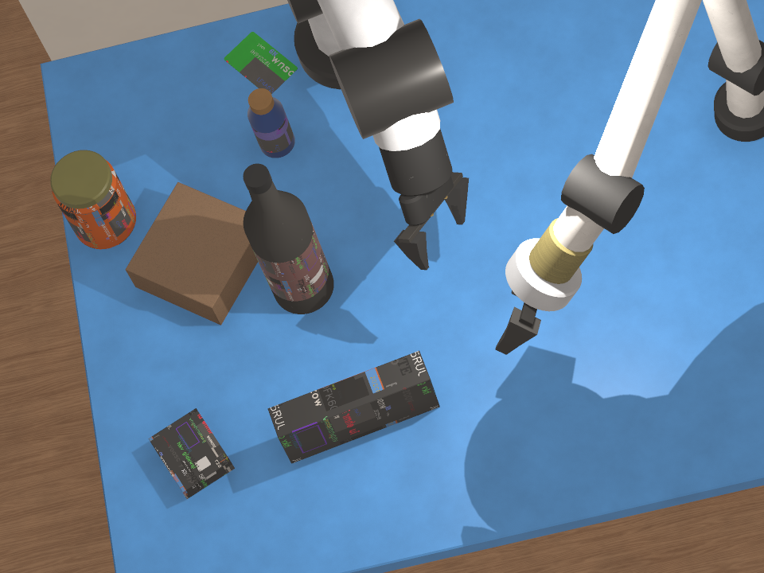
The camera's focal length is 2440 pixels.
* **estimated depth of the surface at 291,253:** 9.3 feet.
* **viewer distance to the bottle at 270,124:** 9.8 feet.
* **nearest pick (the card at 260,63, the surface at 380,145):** The surface at 380,145.
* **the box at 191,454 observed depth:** 9.5 feet.
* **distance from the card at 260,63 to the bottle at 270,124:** 0.5 feet.
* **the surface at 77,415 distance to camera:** 12.9 feet.
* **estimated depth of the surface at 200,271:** 9.7 feet.
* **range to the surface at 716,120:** 9.8 feet.
